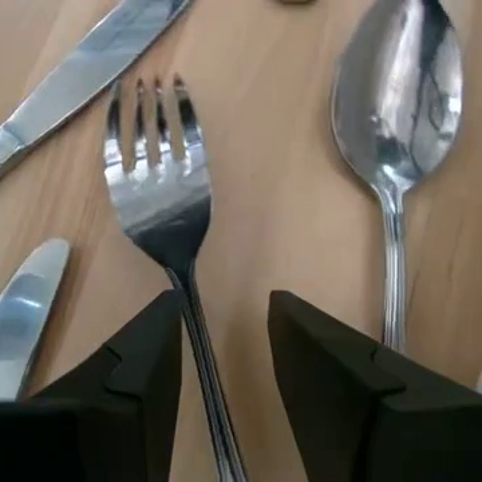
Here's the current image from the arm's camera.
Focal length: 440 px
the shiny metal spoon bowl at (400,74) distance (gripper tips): 8.7 cm
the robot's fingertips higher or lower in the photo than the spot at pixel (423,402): higher
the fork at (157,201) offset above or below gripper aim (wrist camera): up by 2.3 cm
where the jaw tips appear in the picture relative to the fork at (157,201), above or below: below
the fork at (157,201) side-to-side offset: left by 1.9 cm
